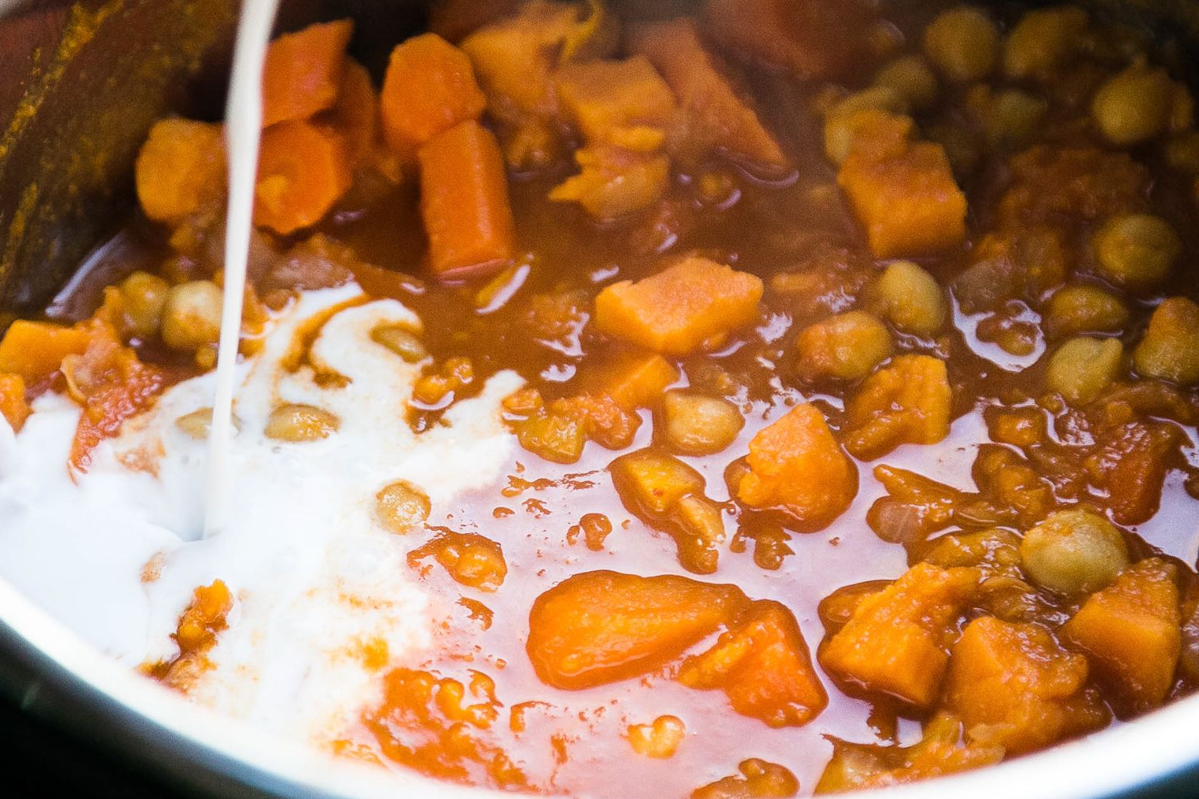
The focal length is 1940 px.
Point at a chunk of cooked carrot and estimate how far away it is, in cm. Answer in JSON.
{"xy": [622, 624], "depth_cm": 22.6}
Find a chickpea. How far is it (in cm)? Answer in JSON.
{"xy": [1073, 551], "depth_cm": 22.9}
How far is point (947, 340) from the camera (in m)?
0.26
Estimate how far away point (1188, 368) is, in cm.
25.0
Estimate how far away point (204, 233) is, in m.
0.28
